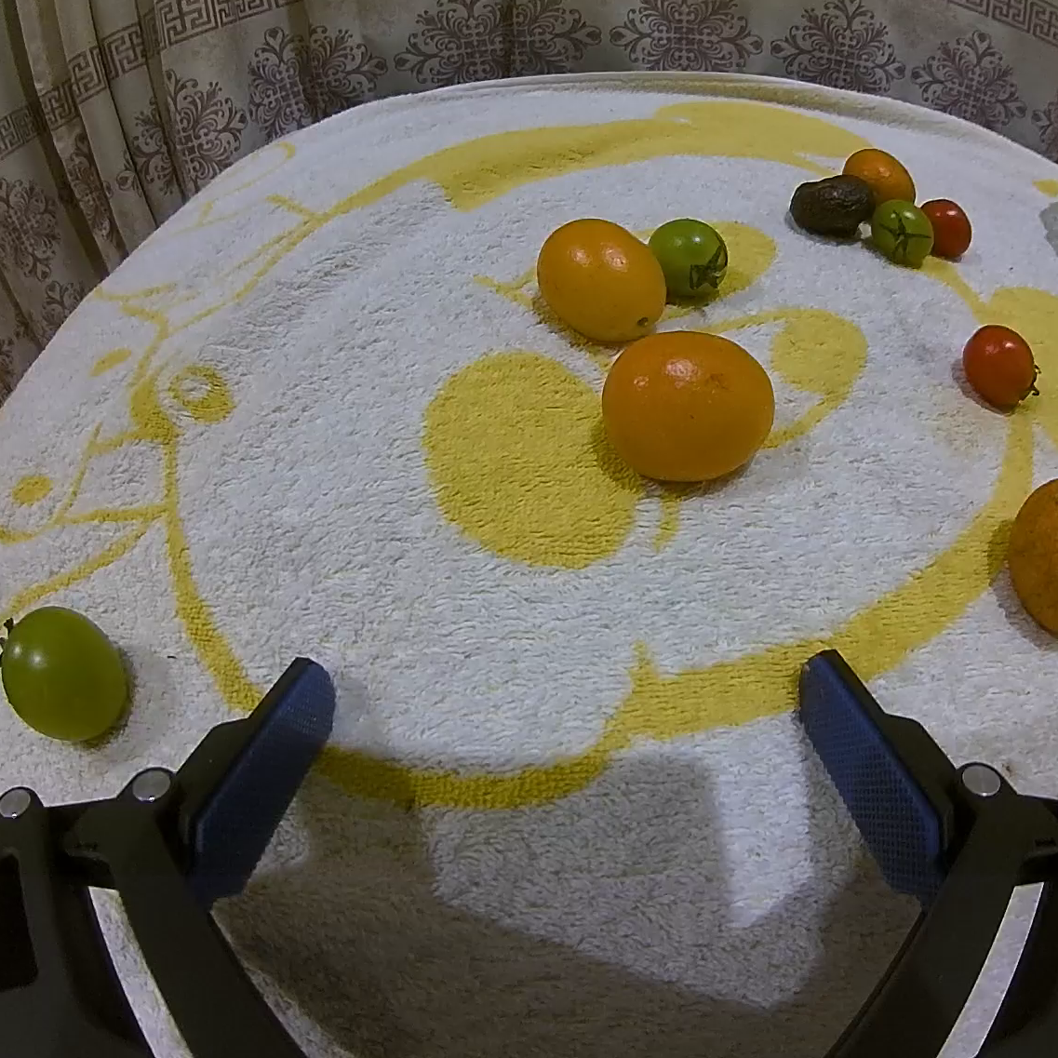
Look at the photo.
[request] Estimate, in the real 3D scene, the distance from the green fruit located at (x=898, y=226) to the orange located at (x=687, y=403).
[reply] 16.2 cm
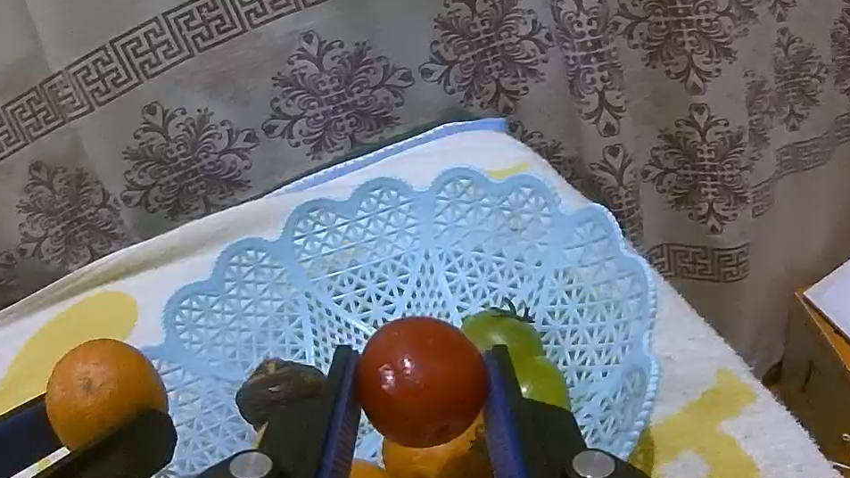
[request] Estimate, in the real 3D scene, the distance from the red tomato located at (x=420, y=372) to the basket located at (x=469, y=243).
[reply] 15.2 cm
